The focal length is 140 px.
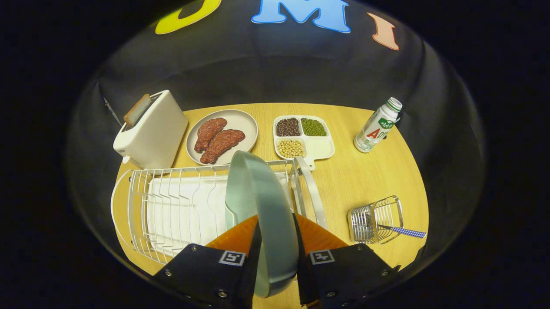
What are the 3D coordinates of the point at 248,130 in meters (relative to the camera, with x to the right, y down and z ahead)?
(-0.071, -0.073, 0.372)

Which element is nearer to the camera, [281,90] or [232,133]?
[232,133]

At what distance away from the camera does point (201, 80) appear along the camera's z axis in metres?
0.408

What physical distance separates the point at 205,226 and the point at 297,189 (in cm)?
20.3

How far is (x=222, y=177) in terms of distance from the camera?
28.8 centimetres

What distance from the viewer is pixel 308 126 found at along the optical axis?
1.260 feet

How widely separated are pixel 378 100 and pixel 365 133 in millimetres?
473

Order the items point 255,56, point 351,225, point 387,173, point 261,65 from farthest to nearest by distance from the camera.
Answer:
point 261,65, point 255,56, point 387,173, point 351,225

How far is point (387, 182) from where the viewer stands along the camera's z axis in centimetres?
30.3

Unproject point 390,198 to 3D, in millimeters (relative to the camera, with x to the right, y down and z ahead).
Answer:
(222, 93, 193)

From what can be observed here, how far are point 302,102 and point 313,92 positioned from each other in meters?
0.074

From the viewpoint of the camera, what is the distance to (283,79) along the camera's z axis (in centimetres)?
46.9

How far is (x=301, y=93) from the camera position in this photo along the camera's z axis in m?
0.540

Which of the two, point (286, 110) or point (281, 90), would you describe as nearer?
point (286, 110)

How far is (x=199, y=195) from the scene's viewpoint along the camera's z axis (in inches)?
10.36

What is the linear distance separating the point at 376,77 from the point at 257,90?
1.790 feet

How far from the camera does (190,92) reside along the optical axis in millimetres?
440

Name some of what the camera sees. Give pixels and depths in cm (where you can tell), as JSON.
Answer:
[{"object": "green cap", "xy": [394, 104]}, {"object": "divided tray", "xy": [303, 136], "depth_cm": 35.8}, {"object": "plate", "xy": [262, 202]}, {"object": "dish rack", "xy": [170, 202], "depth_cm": 24.4}, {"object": "wooden table", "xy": [366, 181], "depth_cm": 30.6}, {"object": "small wire basket", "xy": [375, 224]}]
